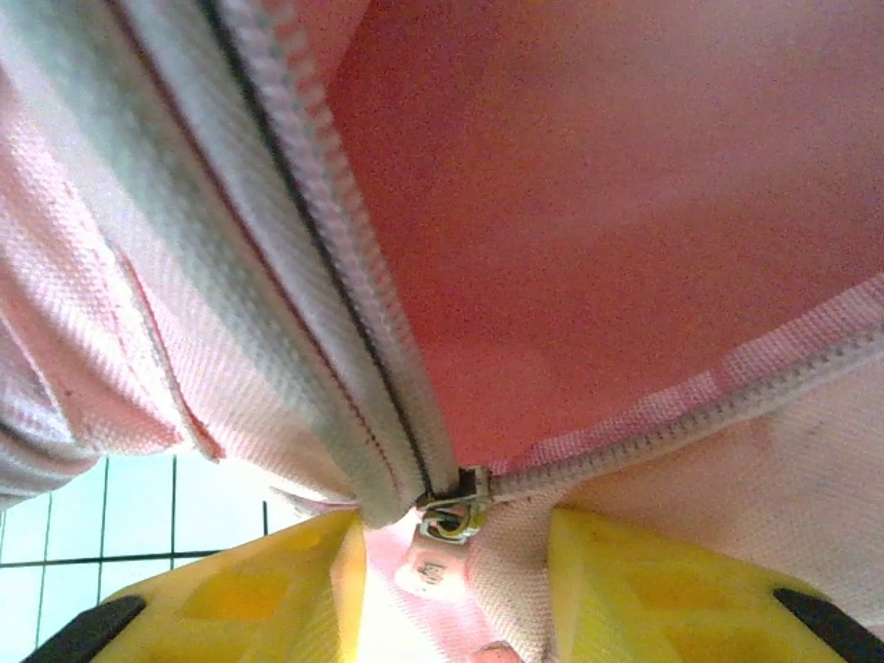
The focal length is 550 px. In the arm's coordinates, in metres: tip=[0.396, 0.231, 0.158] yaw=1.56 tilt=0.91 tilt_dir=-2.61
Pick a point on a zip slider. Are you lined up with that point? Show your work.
Zip slider: at (453, 508)
Where the gripper would land, going straight down: (454, 538)
Gap right in the picture ≈ 0.002 m
Gap up in the picture ≈ 0.005 m
Picture right, in the arm's axes = (cos(yaw), sin(yaw)) = (cos(1.56), sin(1.56)) = (0.011, 1.000)
Picture up, in the arm's axes = (-sin(yaw), cos(yaw)) = (-1.000, 0.011)
Move = gap right × picture right + gap up × picture up = 0.002 × (0.011, 1.000) + 0.005 × (-1.000, 0.011) = (-0.005, 0.002) m
Target = tip + move = (0.396, 0.231) + (-0.005, 0.002) = (0.391, 0.233) m
Distance to move = √((-0.005)² + 0.002²) = 0.005 m
Lined up (within 0.02 m)? 0.005 < 0.02, so yes
